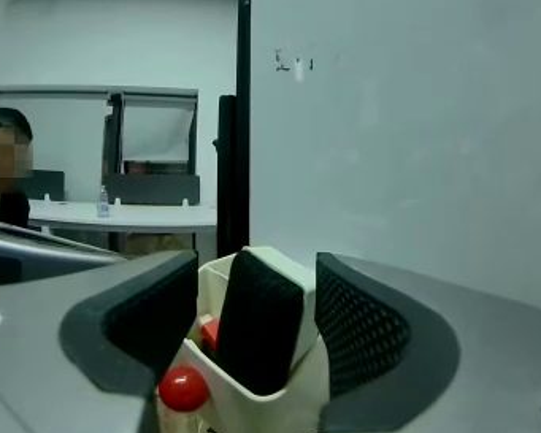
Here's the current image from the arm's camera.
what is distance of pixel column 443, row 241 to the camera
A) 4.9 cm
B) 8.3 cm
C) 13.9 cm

C

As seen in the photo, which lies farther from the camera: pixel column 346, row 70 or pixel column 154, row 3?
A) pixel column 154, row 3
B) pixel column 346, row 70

A

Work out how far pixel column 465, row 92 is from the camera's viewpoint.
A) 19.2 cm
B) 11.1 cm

B

